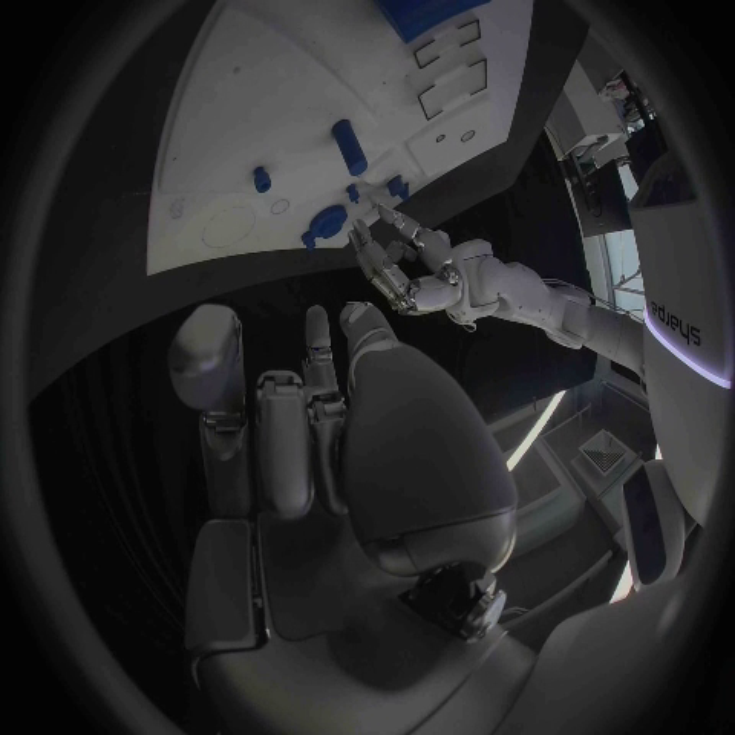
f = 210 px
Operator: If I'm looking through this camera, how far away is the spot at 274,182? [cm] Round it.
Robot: Estimated at 15cm.
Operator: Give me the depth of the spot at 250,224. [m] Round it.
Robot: 0.20m from the camera.
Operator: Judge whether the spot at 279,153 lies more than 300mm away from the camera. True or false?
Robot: False
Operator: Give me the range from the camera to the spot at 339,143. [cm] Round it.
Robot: The depth is 13cm.
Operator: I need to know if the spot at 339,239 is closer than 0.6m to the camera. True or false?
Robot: True
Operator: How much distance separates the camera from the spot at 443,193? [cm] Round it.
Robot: The camera is 39cm from the spot at 443,193.
